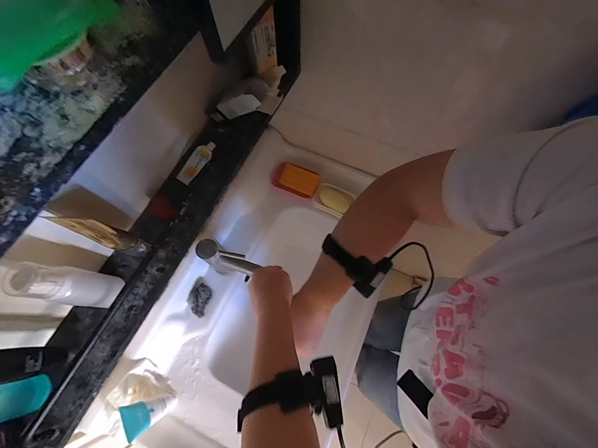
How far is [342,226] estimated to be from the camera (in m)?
0.36

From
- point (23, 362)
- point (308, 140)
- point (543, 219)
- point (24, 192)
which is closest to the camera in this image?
point (24, 192)

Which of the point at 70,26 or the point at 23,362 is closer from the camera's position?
the point at 70,26

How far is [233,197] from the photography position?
29.42 inches

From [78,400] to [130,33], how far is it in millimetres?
444

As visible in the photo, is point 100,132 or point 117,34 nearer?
point 100,132

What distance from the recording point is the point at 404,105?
1.723ft

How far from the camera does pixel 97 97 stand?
218mm

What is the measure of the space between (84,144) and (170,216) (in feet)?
0.75

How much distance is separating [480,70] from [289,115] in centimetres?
42.6

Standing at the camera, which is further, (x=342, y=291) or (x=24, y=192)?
(x=342, y=291)

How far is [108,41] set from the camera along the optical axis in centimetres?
24.1

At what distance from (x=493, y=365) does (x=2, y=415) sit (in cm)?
52.9

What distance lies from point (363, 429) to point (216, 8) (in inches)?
63.22

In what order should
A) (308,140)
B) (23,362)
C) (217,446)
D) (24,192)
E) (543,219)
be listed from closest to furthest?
(24,192) → (543,219) → (23,362) → (217,446) → (308,140)

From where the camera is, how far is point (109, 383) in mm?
529

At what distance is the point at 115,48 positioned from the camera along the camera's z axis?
23.8 centimetres

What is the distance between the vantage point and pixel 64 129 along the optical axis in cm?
20.7

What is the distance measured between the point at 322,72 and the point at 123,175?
1.363ft

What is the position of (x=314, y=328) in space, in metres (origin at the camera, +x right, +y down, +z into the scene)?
(0.024, 0.159, 0.398)

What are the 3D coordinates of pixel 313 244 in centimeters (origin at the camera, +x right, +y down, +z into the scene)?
(4.3, 5.9, 77.2)

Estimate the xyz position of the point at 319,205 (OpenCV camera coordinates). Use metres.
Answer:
(0.059, -0.055, 0.761)

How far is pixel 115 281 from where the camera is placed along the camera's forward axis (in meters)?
0.37
